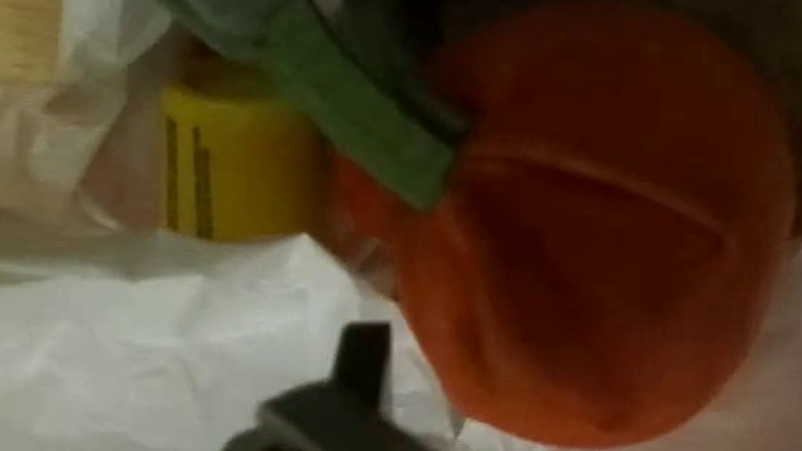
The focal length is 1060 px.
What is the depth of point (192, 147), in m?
0.26
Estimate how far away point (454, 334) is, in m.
0.19
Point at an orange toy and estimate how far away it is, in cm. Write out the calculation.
Position in the image: (598, 248)
Opposite edges: (488, 25), (700, 408)
Apparent size = sqrt((700 - 488)**2 + (408 - 25)**2) = 438 px
Real size ~ 7.8 cm
Depth = focal length * real size / apparent size = 1060 * 7.8 / 438 = 18.9 cm
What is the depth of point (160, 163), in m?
0.28
